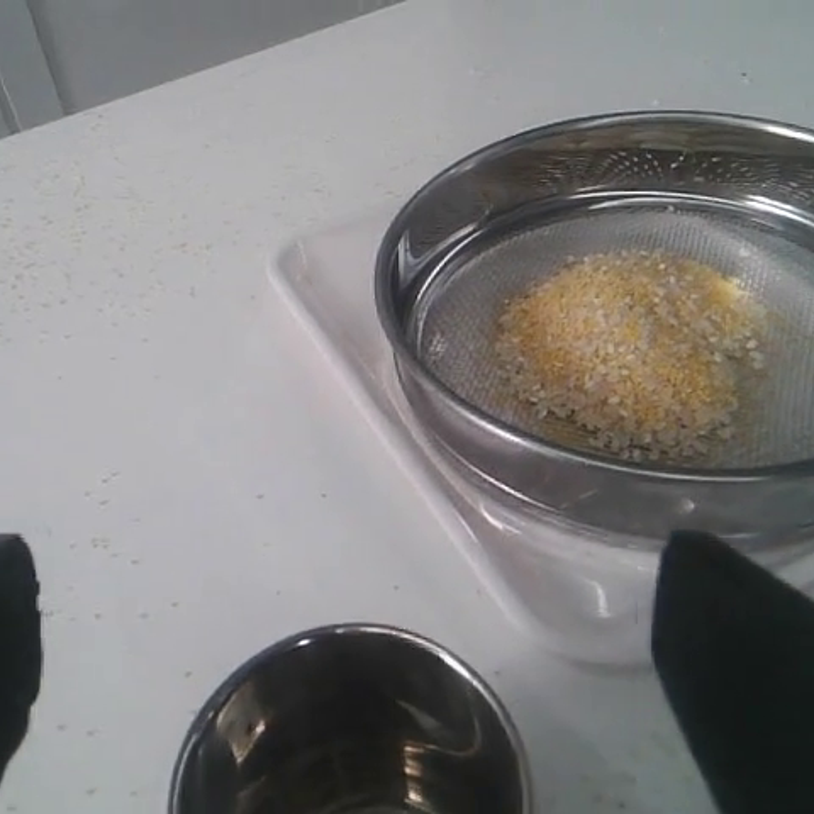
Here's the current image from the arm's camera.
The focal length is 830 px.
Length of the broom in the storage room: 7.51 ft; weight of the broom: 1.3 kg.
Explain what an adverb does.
An adverb modifies a verb, an adjective, another adverb or a whole clause.
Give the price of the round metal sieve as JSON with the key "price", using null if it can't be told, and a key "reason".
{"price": null, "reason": "The price can't be told from the photo."}
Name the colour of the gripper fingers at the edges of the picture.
Black
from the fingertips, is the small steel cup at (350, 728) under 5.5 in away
yes
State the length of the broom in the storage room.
7.51 ft
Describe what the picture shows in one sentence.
A metal sieve holding a mix of pale and yellow grains sits over a white tray on a pale surface scattered with grains, with an open metal cup nearby and black gripper fingers at the edges.
